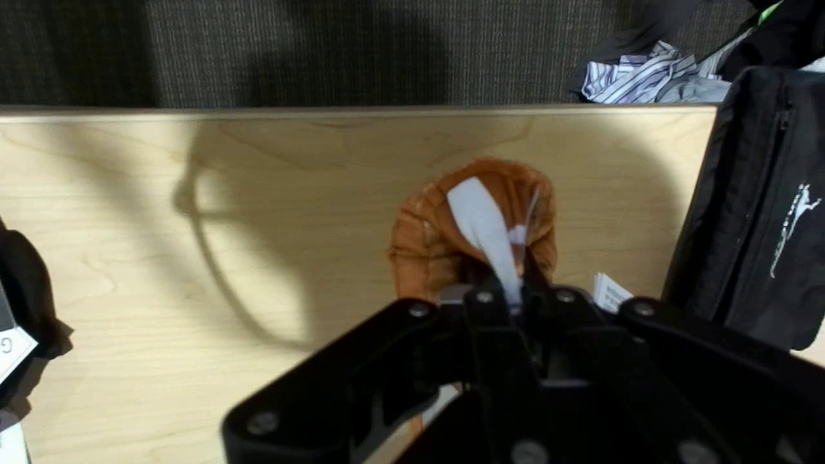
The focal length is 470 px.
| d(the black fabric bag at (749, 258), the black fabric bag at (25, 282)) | 0.39 m. |
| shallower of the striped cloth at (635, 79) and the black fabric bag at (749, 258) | The black fabric bag. |
